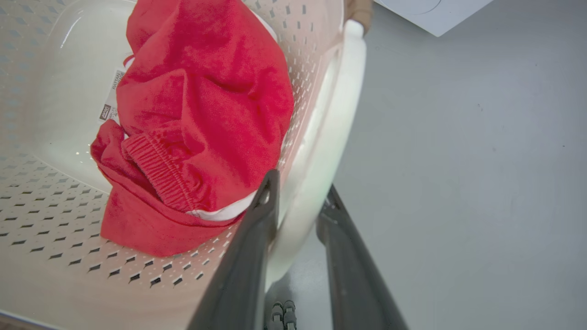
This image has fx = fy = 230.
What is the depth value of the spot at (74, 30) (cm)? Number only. 23.5
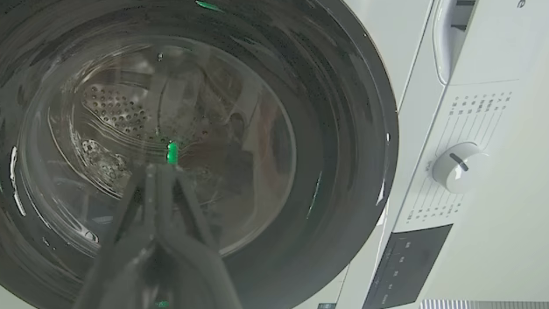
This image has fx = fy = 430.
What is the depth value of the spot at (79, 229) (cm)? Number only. 50.6
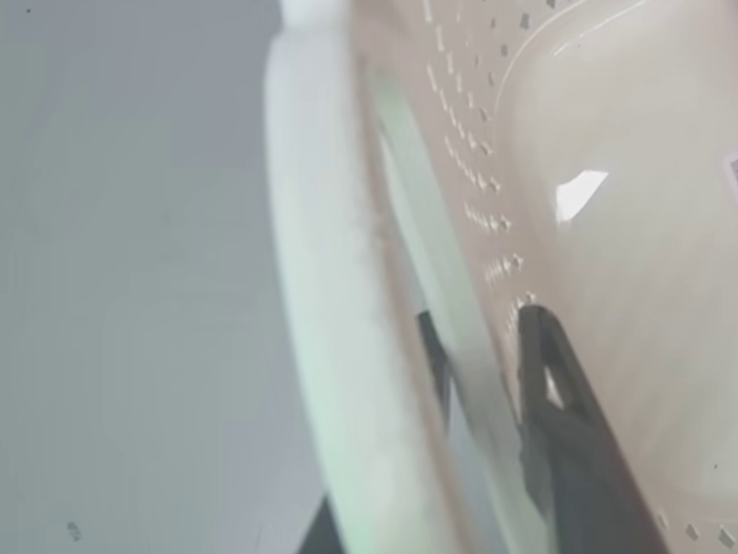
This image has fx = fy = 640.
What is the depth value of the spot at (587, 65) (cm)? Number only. 26.7
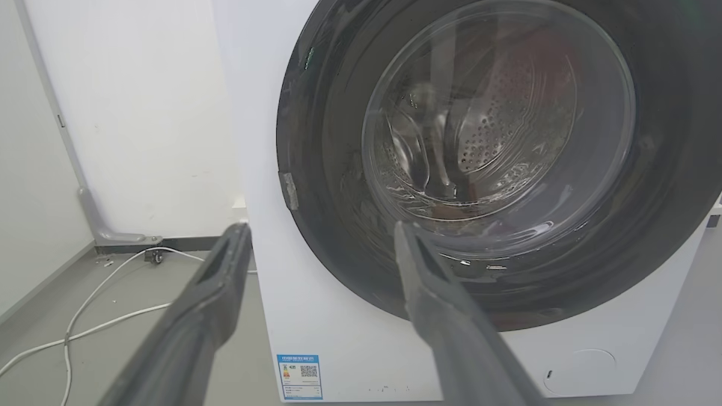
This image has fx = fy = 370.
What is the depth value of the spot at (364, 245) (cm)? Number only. 47.5
